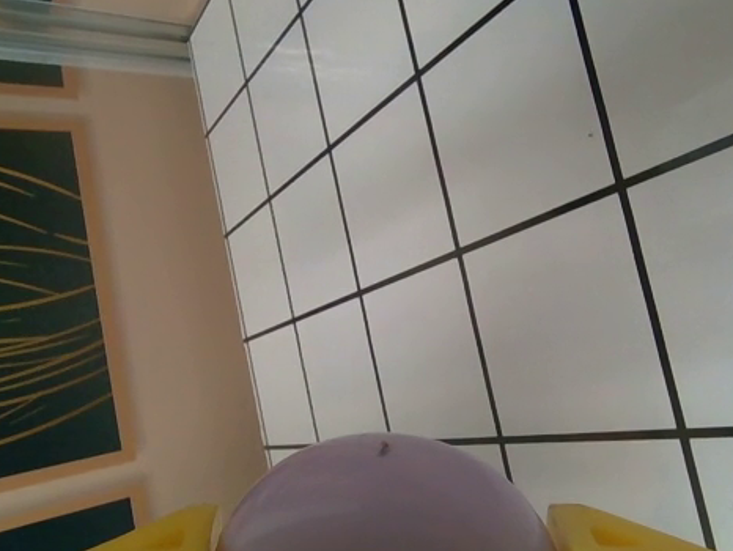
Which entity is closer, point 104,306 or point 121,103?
point 104,306

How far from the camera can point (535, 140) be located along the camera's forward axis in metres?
0.283

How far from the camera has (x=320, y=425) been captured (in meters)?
0.474

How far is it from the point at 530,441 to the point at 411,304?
109mm

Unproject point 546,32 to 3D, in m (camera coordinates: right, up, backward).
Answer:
(0.078, 0.105, -0.274)

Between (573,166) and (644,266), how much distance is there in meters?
0.054

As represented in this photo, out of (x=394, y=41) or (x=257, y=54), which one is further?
(x=257, y=54)

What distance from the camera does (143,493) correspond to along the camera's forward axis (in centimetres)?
56.2

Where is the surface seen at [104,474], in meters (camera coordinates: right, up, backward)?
(-0.236, -0.179, -0.550)

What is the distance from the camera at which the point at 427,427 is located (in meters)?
0.365

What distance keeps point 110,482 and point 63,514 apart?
0.147 ft

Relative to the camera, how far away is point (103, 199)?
609 mm

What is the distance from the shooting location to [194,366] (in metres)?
0.613

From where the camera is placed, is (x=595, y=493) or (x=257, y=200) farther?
(x=257, y=200)

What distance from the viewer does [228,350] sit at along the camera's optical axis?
0.617 m

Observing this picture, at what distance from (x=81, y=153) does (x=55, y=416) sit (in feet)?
0.821

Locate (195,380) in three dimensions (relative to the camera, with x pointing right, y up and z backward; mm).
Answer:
(-169, -104, -611)

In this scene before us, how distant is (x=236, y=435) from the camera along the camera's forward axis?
615 mm

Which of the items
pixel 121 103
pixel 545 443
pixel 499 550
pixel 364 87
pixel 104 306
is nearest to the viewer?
pixel 499 550

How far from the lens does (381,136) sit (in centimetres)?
37.8

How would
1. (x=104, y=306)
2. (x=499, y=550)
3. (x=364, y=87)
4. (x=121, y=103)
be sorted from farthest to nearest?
(x=121, y=103)
(x=104, y=306)
(x=364, y=87)
(x=499, y=550)
